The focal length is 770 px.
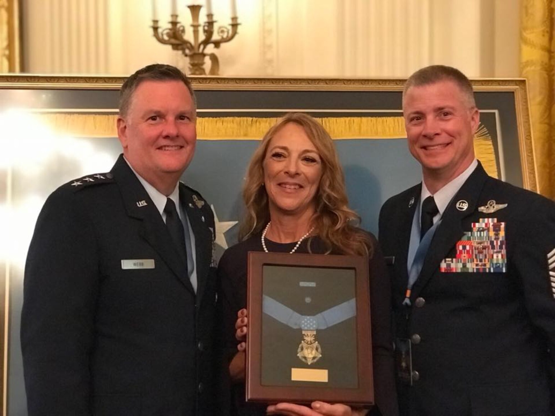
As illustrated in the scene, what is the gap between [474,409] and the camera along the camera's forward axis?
7.39ft

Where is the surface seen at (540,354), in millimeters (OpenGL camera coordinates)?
(791, -440, -2318)

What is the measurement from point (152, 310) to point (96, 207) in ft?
1.13

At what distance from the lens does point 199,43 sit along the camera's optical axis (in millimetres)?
3705

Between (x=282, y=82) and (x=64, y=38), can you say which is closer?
(x=282, y=82)

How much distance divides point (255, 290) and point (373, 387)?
46cm

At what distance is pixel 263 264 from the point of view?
2254 millimetres

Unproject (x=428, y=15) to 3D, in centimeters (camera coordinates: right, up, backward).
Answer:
(78, 100, -402)

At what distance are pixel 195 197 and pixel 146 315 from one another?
0.59m

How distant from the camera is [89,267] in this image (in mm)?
2162

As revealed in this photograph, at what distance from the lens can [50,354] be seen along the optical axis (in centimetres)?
206

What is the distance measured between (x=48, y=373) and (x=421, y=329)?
1091mm

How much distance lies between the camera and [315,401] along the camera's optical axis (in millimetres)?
2129

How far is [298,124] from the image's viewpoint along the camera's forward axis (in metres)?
2.59

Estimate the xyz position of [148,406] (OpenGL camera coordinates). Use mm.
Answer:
(-371, -573, -2223)

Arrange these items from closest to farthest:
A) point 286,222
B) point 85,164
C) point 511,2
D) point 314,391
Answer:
point 314,391, point 286,222, point 85,164, point 511,2

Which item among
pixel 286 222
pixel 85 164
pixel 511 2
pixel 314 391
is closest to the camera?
pixel 314 391

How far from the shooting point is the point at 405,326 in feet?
7.97

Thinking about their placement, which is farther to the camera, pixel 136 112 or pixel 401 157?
pixel 401 157

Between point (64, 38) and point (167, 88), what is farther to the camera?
point (64, 38)

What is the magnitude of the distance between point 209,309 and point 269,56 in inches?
75.4

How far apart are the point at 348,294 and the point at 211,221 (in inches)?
26.8

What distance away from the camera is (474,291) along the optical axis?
231 centimetres
